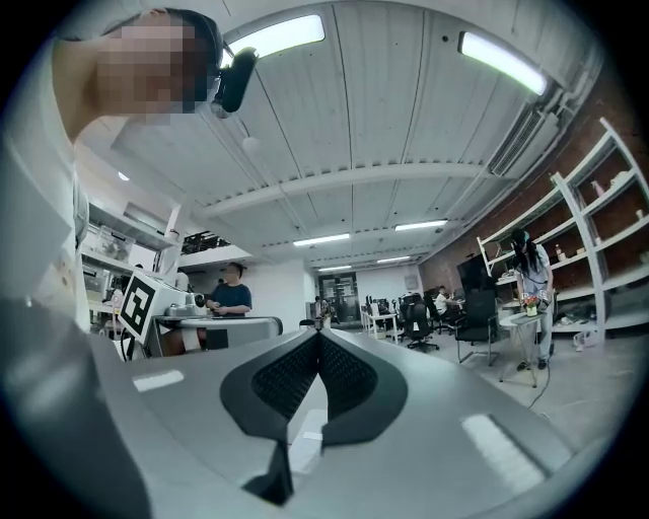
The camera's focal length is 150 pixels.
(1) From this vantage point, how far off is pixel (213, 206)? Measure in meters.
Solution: approx. 2.422 m
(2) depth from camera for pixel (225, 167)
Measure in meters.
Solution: approx. 1.754 m
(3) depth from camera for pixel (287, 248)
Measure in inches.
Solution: approx. 170.3 in
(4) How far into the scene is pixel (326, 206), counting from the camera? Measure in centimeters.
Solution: approx. 285.7 cm
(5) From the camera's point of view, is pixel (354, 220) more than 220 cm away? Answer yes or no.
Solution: yes
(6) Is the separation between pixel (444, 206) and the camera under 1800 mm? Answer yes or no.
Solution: no
